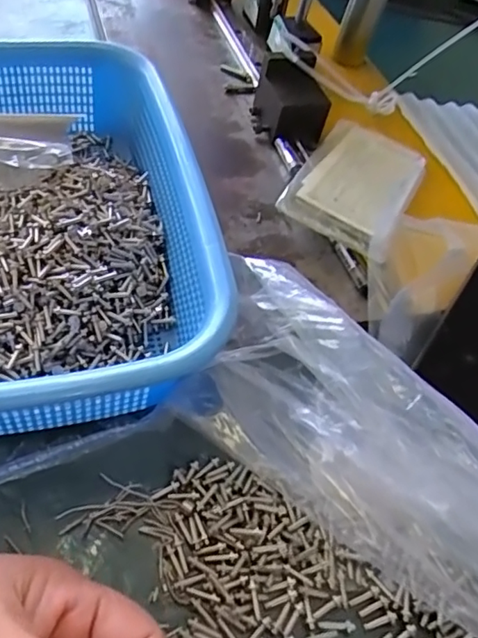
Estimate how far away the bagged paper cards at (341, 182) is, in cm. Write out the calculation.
Edges: (382, 134), (324, 236)
Real size: about 8.2 cm
Size in the image = sqrt((382 - 324)^2 + (236 - 134)^2) = 117 px
Focal length: about 550 px
Depth = focal length * real size / size in the image = 550 * 8.2 / 117 = 38.5 cm
